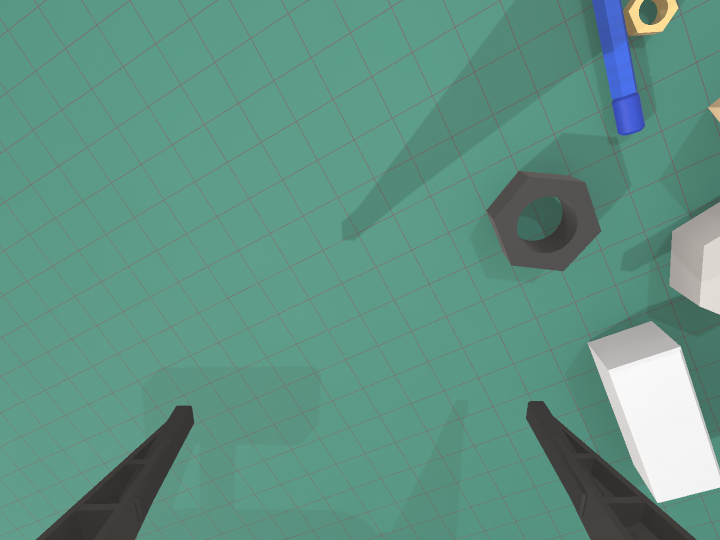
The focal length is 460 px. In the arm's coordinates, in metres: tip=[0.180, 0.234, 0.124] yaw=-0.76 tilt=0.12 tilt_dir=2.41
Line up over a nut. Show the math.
Nut: pixel (567, 232)
Where the gripper would land: (373, 334)
Gap right in the picture ≈ 0.073 m
Gap up in the picture ≈ 0.050 m
Picture right, in the arm's axes = (cos(yaw), sin(yaw)) = (cos(-0.76), sin(-0.76)) = (0.725, -0.689)
Picture up, in the arm's axes = (-sin(yaw), cos(yaw)) = (0.689, 0.725)
Move = gap right * picture right + gap up * picture up = 0.073 * (0.725, -0.689) + 0.050 * (0.689, 0.725) = (0.087, -0.014) m
Goal = tip + move = (0.180, 0.234) + (0.087, -0.014) = (0.267, 0.220) m
Distance to move = sqrt(0.087^2 + (-0.014)^2) = 0.088 m
Already lined up (within 0.02 m)? 0.088 >= 0.02, so no
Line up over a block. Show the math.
Block: pixel (657, 411)
Where the gripper would land: (373, 334)
Gap right in the picture ≈ 0.109 m
Gap up in the picture ≈ -0.015 m
Picture right, in the arm's axes = (cos(yaw), sin(yaw)) = (cos(-0.76), sin(-0.76)) = (0.725, -0.689)
Picture up, in the arm's axes = (-sin(yaw), cos(yaw)) = (0.689, 0.725)
Move = gap right * picture right + gap up * picture up = 0.109 * (0.725, -0.689) + (-0.015) * (0.689, 0.725) = (0.069, -0.086) m
Goal = tip + move = (0.180, 0.234) + (0.069, -0.086) = (0.249, 0.148) m
Distance to move = sqrt(0.069^2 + (-0.086)^2) = 0.110 m
Already lined up (within 0.02 m)? 0.110 >= 0.02, so no
